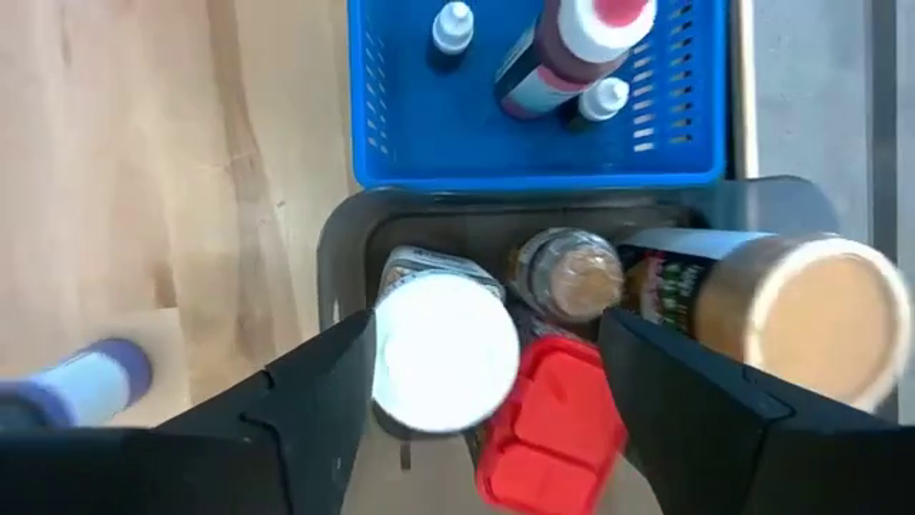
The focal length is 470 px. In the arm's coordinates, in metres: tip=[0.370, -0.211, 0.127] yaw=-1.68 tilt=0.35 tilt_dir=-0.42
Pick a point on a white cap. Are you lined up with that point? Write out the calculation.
White cap: pixel (446, 352)
Going straight down, the gripper lands at: (484, 319)
Error right in the picture ≈ -0.011 m
Error up in the picture ≈ -0.009 m
Picture right, in the arm's axes = (cos(yaw), sin(yaw)) = (cos(-1.68), sin(-1.68)) = (-0.109, -0.994)
Picture up, in the arm's axes = (-sin(yaw), cos(yaw)) = (0.994, -0.109)
Move = error right × picture right + error up × picture up = -0.011 × (-0.109, -0.994) + (-0.009) × (0.994, -0.109) = (-0.008, 0.012) m
New position = tip + move = (0.370, -0.211) + (-0.008, 0.012) = (0.362, -0.199) m
Distance to move = √((-0.008)² + 0.012²) = 0.014 m
Lined up (within 0.02 m)? 0.014 < 0.02, so yes
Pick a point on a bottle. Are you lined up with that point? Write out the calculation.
Bottle: pixel (452, 26)
Going straight down, the gripper lands at: (484, 319)
Error right in the picture ≈ -0.003 m
Error up in the picture ≈ 0.109 m
Picture right, in the arm's axes = (cos(yaw), sin(yaw)) = (cos(-1.68), sin(-1.68)) = (-0.109, -0.994)
Picture up, in the arm's axes = (-sin(yaw), cos(yaw)) = (0.994, -0.109)
Move = error right × picture right + error up × picture up = -0.003 × (-0.109, -0.994) + 0.109 × (0.994, -0.109) = (0.109, -0.009) m
New position = tip + move = (0.370, -0.211) + (0.109, -0.009) = (0.479, -0.220) m
Distance to move = √(0.109² + (-0.009)²) = 0.109 m
Lined up (within 0.02 m)? 0.109 ≥ 0.02, so no
